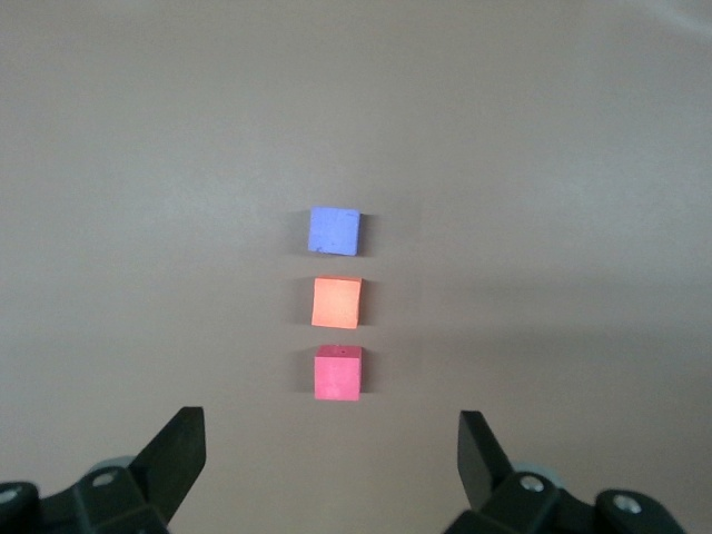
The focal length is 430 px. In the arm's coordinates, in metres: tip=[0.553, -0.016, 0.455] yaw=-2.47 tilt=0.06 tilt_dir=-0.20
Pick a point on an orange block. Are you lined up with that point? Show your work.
Orange block: at (337, 294)
Going straight down, the gripper lands at: (366, 301)
Offset right in the picture ≈ -0.035 m
Offset up in the picture ≈ 0.017 m
Picture right, in the arm's axes = (cos(yaw), sin(yaw)) = (cos(-2.47), sin(-2.47)) = (-0.783, -0.622)
Picture up, in the arm's axes = (-sin(yaw), cos(yaw)) = (0.622, -0.783)
Move = offset right * picture right + offset up * picture up = -0.035 * (-0.783, -0.622) + 0.017 * (0.622, -0.783) = (0.038, 0.008) m
Target = tip + move = (0.553, -0.016) + (0.038, 0.008) = (0.591, -0.008) m
Distance to move = sqrt(0.038^2 + 0.008^2) = 0.039 m
Lined up (within 0.02 m)? 0.039 >= 0.02, so no
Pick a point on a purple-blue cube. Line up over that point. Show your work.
Purple-blue cube: at (335, 225)
Going straight down, the gripper lands at: (366, 301)
Offset right in the picture ≈ -0.036 m
Offset up in the picture ≈ 0.107 m
Picture right, in the arm's axes = (cos(yaw), sin(yaw)) = (cos(-2.47), sin(-2.47)) = (-0.783, -0.622)
Picture up, in the arm's axes = (-sin(yaw), cos(yaw)) = (0.622, -0.783)
Move = offset right * picture right + offset up * picture up = -0.036 * (-0.783, -0.622) + 0.107 * (0.622, -0.783) = (0.095, -0.061) m
Target = tip + move = (0.553, -0.016) + (0.095, -0.061) = (0.648, -0.077) m
Distance to move = sqrt(0.095^2 + (-0.061)^2) = 0.113 m
Lined up to begin with (within 0.02 m)? 0.113 >= 0.02, so no
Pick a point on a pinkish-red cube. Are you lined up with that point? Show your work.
Pinkish-red cube: at (337, 362)
Going straight down, the gripper lands at: (366, 301)
Offset right in the picture ≈ -0.037 m
Offset up in the picture ≈ -0.074 m
Picture right, in the arm's axes = (cos(yaw), sin(yaw)) = (cos(-2.47), sin(-2.47)) = (-0.783, -0.622)
Picture up, in the arm's axes = (-sin(yaw), cos(yaw)) = (0.622, -0.783)
Move = offset right * picture right + offset up * picture up = -0.037 * (-0.783, -0.622) + (-0.074) * (0.622, -0.783) = (-0.017, 0.081) m
Target = tip + move = (0.553, -0.016) + (-0.017, 0.081) = (0.536, 0.065) m
Distance to move = sqrt((-0.017)^2 + 0.081^2) = 0.083 m
Lined up (within 0.02 m)? 0.083 >= 0.02, so no
